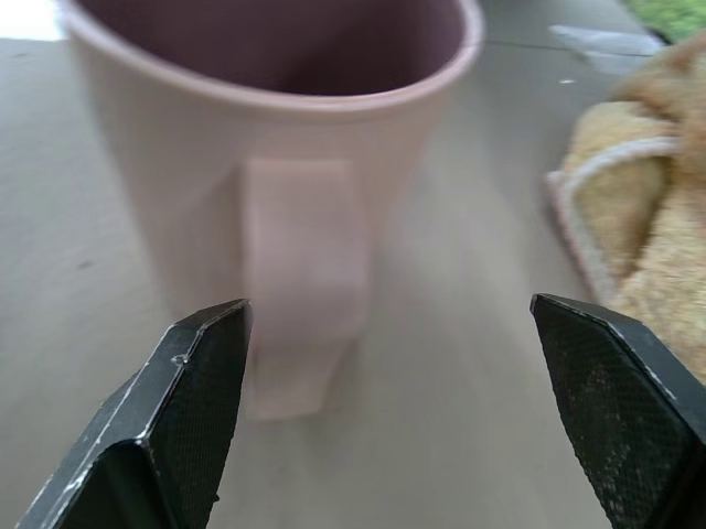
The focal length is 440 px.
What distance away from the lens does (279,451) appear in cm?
11.9

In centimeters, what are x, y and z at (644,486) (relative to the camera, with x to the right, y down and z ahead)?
(4.4, 3.3, 6.4)

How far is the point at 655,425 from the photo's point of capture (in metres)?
0.062

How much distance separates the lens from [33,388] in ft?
0.380

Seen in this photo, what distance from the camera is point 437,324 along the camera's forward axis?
156 millimetres

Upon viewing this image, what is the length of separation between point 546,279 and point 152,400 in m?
0.162

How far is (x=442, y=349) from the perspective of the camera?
150 mm

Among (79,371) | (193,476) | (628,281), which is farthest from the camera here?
(628,281)

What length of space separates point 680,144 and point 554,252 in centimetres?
6.0

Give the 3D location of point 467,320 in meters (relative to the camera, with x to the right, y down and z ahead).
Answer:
(0.044, 0.021, 0.160)

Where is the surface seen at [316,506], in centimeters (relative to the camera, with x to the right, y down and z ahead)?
(-0.8, 6.5, 11.5)

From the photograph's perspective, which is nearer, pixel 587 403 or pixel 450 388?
pixel 587 403

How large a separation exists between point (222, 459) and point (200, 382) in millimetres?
16

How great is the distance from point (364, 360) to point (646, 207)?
0.131m

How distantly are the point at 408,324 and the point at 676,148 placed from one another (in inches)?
4.94

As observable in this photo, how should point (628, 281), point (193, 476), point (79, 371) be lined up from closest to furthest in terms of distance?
point (193, 476) < point (79, 371) < point (628, 281)

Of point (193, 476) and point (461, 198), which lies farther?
point (461, 198)

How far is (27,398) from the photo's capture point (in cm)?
11.4

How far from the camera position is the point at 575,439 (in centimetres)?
8.4

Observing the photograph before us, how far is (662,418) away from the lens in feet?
0.199

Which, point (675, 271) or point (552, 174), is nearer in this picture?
point (675, 271)

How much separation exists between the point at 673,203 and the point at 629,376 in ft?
0.448

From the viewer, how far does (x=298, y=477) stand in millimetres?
117
